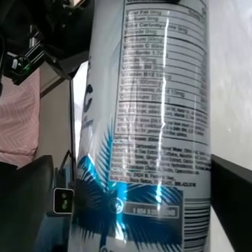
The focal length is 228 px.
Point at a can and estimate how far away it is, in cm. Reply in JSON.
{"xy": [148, 126], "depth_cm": 7.8}
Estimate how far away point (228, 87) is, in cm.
28.9
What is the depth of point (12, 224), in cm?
5.9
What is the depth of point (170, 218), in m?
0.072
